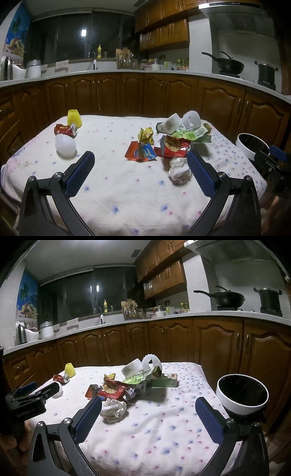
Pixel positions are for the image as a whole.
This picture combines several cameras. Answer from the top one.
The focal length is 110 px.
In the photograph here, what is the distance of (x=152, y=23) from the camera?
1.386m

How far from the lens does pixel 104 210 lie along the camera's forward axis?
151 millimetres

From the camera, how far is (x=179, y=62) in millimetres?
1558

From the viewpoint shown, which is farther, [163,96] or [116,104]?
[116,104]

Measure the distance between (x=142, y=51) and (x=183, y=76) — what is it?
59.90 inches

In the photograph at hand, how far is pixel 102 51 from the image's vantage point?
169.5 cm

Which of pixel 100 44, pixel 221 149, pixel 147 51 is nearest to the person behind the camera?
pixel 221 149

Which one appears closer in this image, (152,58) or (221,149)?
(221,149)

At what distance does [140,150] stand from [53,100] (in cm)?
139.0

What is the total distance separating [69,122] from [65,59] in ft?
5.971

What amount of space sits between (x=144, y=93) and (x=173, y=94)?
0.592 metres

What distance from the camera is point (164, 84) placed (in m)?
1.297

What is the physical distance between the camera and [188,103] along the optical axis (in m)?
1.053

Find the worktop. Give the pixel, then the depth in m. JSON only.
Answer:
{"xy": [127, 199], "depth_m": 0.180}

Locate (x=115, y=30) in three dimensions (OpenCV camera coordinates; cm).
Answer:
(-52.0, -182.7, 173.9)

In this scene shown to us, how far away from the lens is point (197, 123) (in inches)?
14.48

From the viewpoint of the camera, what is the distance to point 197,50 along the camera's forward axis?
1067 mm

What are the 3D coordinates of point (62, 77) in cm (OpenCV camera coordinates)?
(-95.8, -51.8, 106.8)
